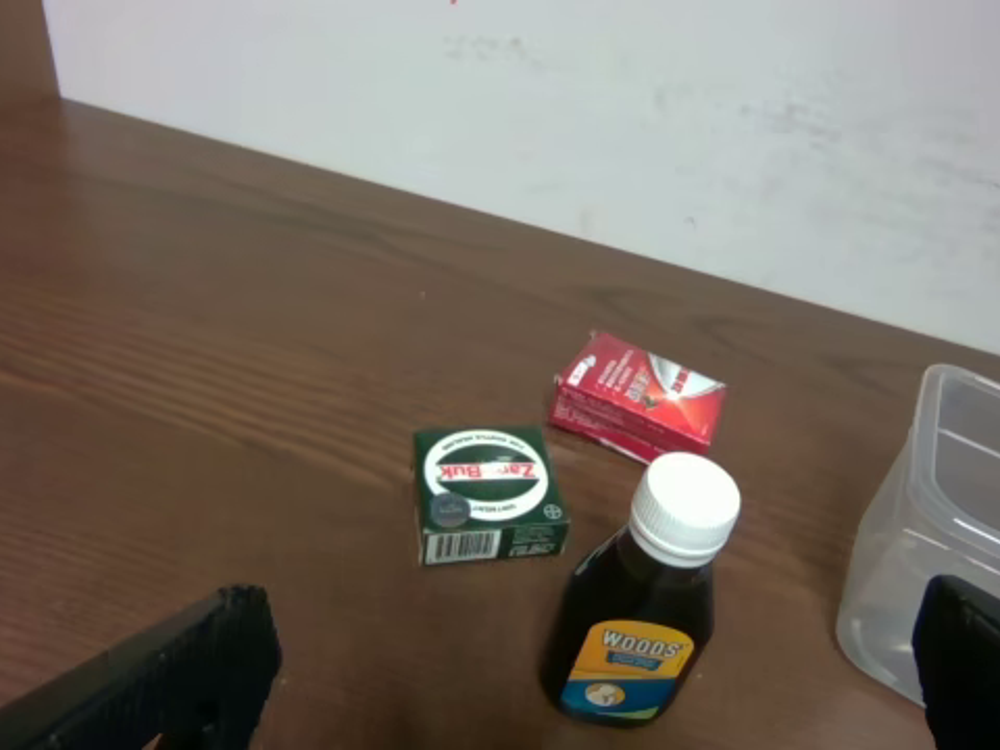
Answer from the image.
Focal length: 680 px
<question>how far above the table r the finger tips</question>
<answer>6.3 inches</answer>
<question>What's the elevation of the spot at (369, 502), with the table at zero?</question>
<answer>0.0 inches</answer>
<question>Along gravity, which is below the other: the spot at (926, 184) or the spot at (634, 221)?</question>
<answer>the spot at (634, 221)</answer>
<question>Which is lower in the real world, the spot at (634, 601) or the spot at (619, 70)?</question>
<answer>the spot at (634, 601)</answer>
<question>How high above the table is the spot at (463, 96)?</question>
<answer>3.8 inches</answer>
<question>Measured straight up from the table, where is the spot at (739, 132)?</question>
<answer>5.0 inches</answer>
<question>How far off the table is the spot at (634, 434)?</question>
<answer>0.7 inches</answer>
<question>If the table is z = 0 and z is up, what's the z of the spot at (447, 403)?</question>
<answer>0.0 inches</answer>
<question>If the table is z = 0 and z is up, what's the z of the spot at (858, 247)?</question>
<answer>2.5 inches</answer>
